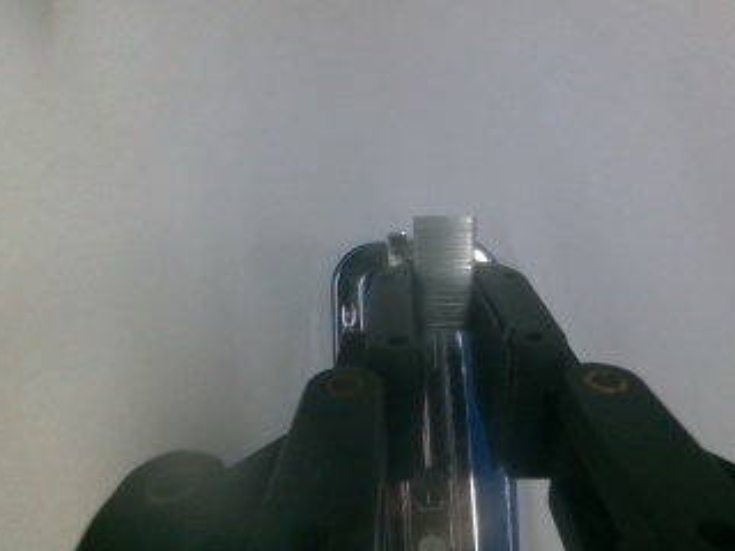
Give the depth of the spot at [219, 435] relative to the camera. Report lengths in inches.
about 6.6 inches
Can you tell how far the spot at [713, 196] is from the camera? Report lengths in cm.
about 16.4 centimetres
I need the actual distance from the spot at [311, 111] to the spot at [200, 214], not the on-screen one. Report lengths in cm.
about 5.6 centimetres
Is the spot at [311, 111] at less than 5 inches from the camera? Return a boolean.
false
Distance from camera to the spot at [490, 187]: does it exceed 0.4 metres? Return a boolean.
false
